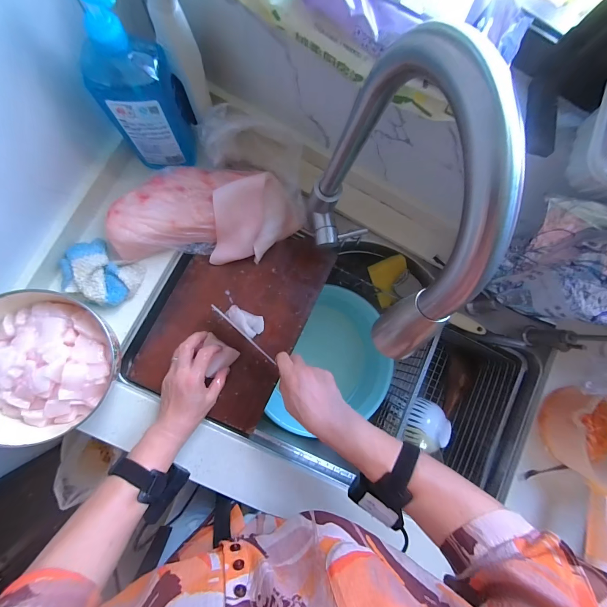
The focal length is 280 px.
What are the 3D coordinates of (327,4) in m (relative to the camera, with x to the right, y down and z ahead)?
(0.023, -0.278, 0.264)

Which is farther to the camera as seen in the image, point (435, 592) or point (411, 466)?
point (411, 466)

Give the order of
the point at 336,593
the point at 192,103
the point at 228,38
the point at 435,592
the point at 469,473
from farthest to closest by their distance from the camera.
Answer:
the point at 469,473, the point at 192,103, the point at 228,38, the point at 435,592, the point at 336,593

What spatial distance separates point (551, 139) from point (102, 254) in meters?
0.637

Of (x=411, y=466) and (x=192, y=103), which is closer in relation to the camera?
(x=411, y=466)

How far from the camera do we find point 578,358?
0.544 m

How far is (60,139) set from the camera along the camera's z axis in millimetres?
389

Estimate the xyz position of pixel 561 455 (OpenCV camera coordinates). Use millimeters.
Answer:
(476, 280, 524)

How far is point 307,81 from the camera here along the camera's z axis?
41.2 centimetres

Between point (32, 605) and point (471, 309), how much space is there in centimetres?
70.4

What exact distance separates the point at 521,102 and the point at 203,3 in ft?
1.370

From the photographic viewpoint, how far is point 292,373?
394mm

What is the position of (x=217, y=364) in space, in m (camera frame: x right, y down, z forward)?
(-0.143, 0.102, 0.476)

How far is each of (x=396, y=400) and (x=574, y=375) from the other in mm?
333

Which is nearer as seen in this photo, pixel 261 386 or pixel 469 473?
pixel 261 386

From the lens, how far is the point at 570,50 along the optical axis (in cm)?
30.2

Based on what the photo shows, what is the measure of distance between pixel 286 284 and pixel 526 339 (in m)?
0.511

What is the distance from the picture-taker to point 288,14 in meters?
0.275

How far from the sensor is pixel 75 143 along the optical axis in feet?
1.342

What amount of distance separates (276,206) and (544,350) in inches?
24.16

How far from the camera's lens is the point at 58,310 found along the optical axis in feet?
1.371

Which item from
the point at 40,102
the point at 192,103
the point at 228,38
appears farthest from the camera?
the point at 192,103

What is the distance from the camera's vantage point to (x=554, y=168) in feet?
1.096
